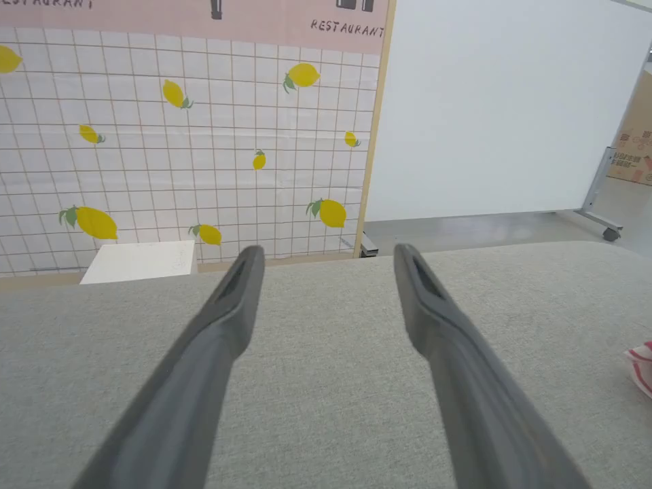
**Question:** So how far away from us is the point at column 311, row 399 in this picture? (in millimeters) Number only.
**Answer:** 246

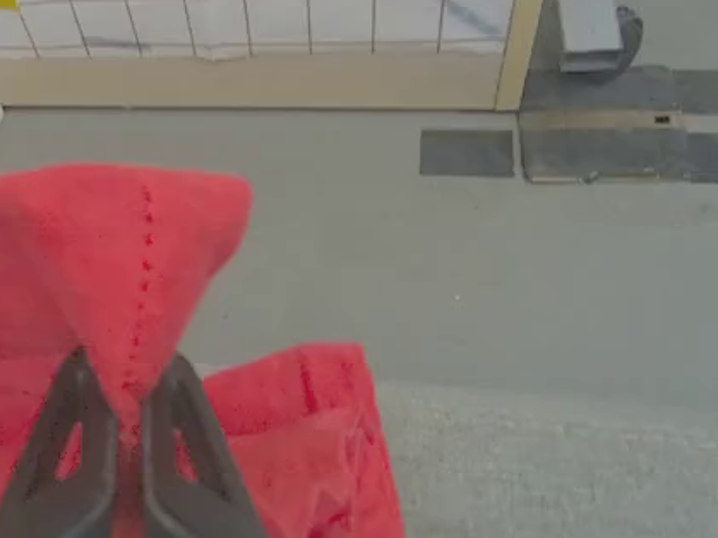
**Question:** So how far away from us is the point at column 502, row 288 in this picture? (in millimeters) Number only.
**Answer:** 668

